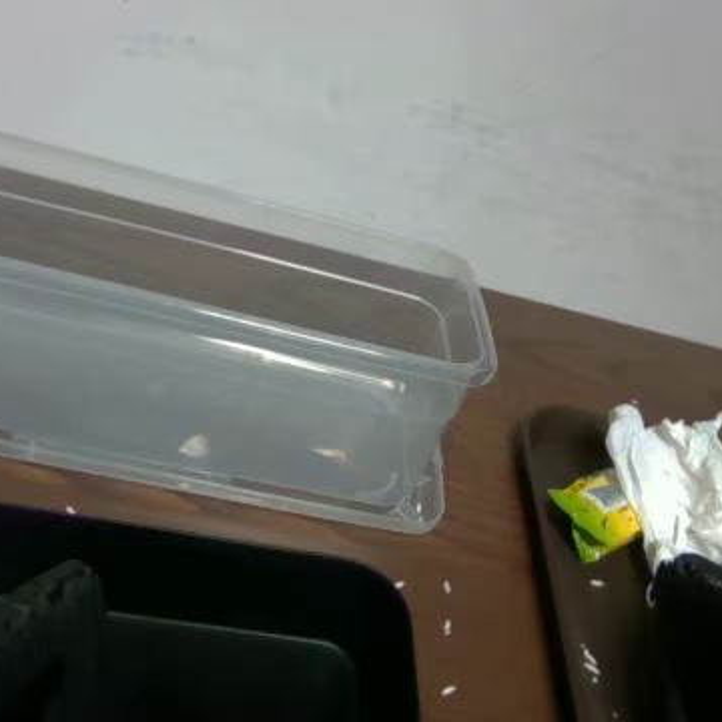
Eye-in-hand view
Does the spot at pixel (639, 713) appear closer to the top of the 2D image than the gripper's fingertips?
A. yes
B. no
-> B.
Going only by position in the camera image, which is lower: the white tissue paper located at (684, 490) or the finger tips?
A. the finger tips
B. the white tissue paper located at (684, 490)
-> A.
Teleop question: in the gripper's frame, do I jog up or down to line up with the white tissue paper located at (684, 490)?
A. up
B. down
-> B.
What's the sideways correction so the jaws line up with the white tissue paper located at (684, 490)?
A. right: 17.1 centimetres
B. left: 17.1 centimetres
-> A.
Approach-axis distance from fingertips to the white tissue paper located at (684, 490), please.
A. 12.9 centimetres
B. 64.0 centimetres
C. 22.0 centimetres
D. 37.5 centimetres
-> C.
